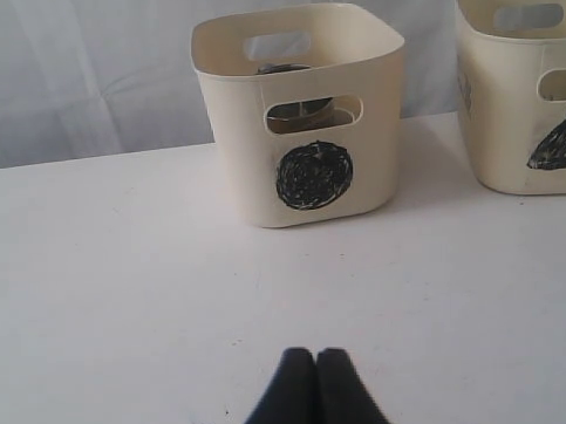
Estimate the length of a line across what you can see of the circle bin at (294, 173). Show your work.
Actual size ≈ 15.8 cm
Edge pixels: (212, 127), (400, 101)
Size in pixels = √((400 - 212)² + (127 - 101)²) = 190 px
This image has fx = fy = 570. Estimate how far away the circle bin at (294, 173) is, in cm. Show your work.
Distance from the camera = focal length · actual size / size in pixels = 570 · 15.8 / 190 = 47.4 cm
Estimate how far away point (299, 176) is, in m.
0.489
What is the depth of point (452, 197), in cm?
54.7
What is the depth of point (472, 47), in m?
0.481
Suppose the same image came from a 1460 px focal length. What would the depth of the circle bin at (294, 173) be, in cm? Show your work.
Distance from the camera = focal length · actual size / size in pixels = 1460 · 15.8 / 190 = 121.4 cm
